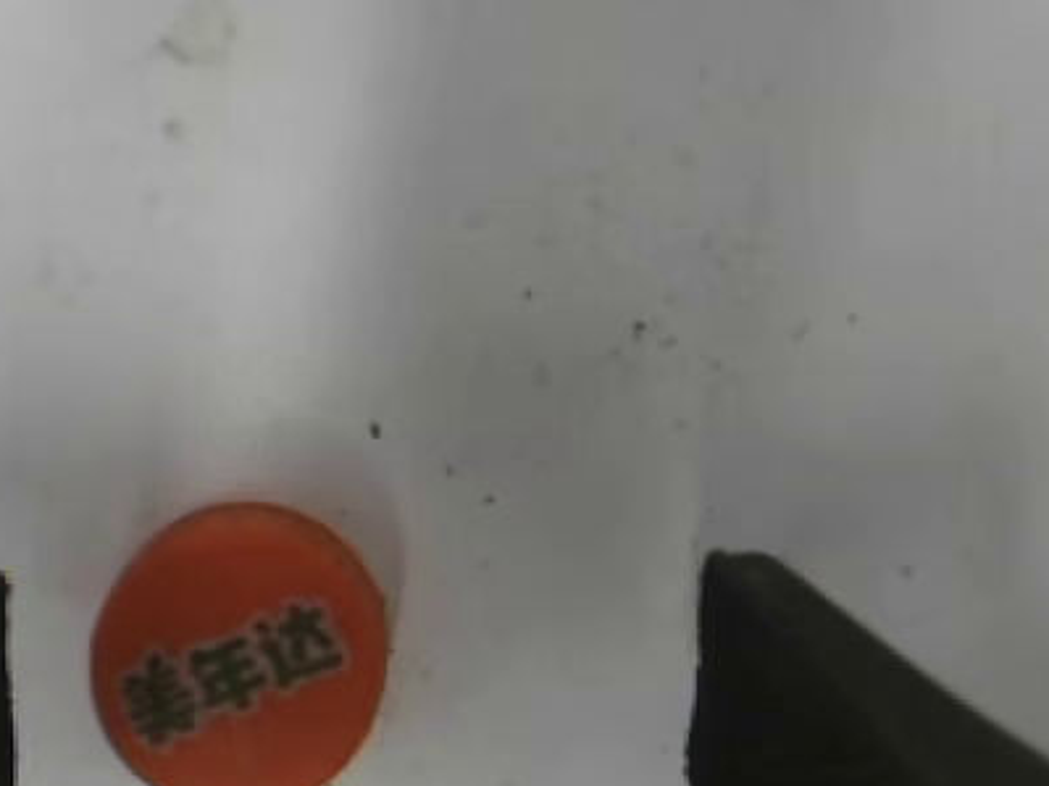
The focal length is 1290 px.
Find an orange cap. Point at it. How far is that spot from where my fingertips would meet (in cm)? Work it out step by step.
Where the fingertips would meet: at (355, 661), depth ≈ 12.1 cm
Orange cap: at (243, 624), depth ≈ 12.1 cm
Forward = object depth − fingertip depth = 12.1 − 12.1 = 0.0 cm
Right of the fingertips ≈ -1.1 cm
Down from the fingertips ≈ -0.4 cm
Straight-line distance = √(forward² + right² + down²) = √(0.0² + (-1.1)² + (-0.4)²) = 1.2 cm
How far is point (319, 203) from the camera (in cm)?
13.7
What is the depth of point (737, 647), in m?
0.107
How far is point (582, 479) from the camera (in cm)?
13.9
